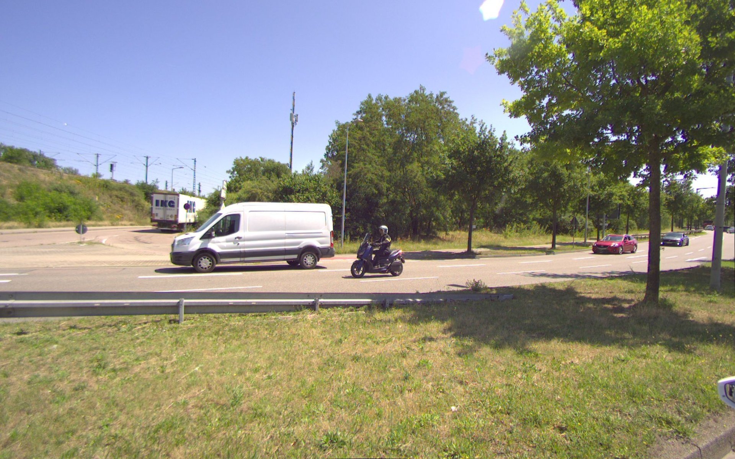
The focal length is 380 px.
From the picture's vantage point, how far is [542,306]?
7054mm

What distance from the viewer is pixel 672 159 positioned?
8.37 m

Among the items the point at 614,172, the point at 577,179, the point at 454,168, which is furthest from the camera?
the point at 577,179

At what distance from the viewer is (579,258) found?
70.6 feet

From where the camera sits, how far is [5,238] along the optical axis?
22.1 metres

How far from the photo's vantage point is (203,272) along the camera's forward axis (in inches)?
478

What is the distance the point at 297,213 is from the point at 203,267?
383 centimetres

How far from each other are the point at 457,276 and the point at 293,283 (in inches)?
211

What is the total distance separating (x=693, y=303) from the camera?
739 cm

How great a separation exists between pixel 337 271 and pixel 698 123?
999 centimetres

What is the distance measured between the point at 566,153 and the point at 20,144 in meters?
71.4

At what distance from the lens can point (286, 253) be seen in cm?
1427

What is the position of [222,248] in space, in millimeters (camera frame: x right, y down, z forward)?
(-5223, 550, 13376)

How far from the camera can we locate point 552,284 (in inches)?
382

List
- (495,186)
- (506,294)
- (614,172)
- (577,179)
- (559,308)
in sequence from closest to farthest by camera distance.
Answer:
(559,308), (506,294), (614,172), (495,186), (577,179)

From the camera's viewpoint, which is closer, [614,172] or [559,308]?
[559,308]

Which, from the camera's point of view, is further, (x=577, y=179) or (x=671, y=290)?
(x=577, y=179)

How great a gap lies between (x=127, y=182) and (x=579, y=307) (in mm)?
66493

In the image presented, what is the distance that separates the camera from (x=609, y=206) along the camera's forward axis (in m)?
38.4

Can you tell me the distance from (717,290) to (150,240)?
1167 inches

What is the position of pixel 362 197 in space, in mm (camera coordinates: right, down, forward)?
(-729, -3182, 35491)

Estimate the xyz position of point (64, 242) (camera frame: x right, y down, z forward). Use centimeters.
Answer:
(-1770, 55, 2178)

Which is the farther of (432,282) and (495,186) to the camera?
(495,186)
